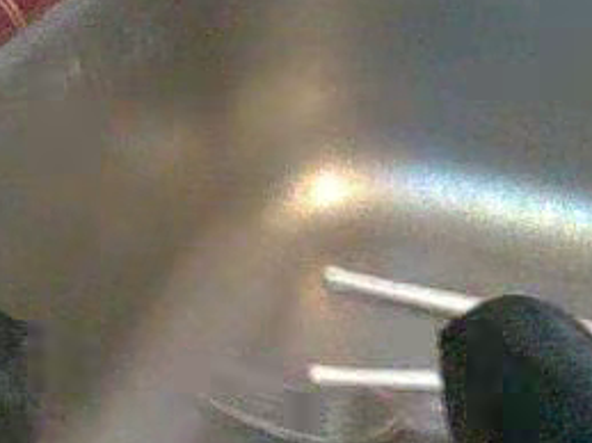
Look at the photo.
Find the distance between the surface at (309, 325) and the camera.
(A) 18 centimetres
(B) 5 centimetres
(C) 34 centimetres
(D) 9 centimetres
C
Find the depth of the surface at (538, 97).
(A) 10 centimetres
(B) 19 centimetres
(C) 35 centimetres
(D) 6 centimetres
C
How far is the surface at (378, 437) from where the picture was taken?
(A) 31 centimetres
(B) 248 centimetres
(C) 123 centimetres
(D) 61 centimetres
A
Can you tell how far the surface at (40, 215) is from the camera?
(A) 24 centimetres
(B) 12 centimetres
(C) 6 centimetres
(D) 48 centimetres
A
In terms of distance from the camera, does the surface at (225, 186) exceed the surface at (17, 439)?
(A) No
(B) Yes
B
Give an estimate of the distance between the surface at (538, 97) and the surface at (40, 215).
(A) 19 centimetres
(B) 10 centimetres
A
